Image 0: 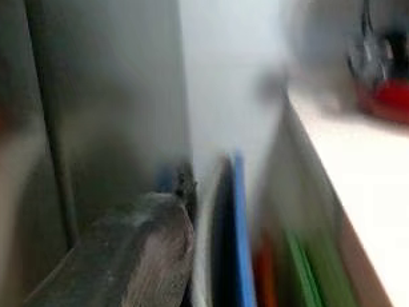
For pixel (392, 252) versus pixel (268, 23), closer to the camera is pixel (392, 252).
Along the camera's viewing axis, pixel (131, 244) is 3.0 inches out.
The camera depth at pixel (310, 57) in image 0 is 29.0 inches.
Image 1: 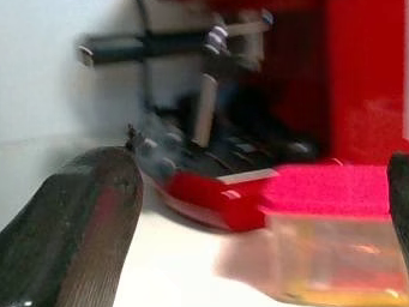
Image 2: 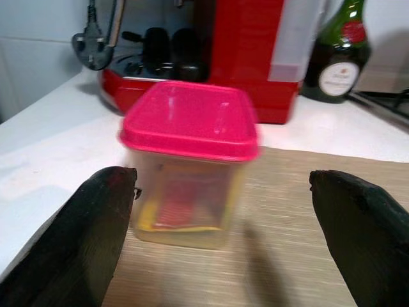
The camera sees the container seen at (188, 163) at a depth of 4.9 inches.
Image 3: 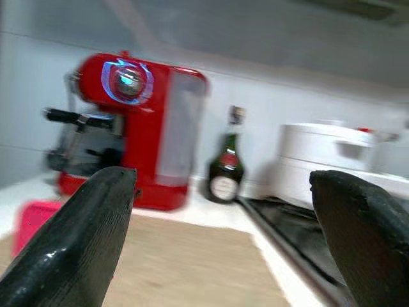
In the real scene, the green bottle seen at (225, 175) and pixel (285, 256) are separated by 10.5 inches, point to point.
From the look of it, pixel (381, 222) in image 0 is 13.0 inches from the camera.
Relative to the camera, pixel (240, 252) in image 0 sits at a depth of 19.3 inches.
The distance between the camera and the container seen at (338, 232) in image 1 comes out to 10.8 inches.
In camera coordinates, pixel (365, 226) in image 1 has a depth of 10.6 inches.
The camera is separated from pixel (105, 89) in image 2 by 12.6 inches.
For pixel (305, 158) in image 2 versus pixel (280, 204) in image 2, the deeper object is pixel (305, 158) in image 2.
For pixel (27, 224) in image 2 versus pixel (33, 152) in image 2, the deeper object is pixel (33, 152) in image 2.
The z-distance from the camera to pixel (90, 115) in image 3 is 20.0 inches.
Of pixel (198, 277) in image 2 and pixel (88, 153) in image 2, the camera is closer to pixel (198, 277) in image 2.
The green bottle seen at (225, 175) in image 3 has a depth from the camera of 24.7 inches.
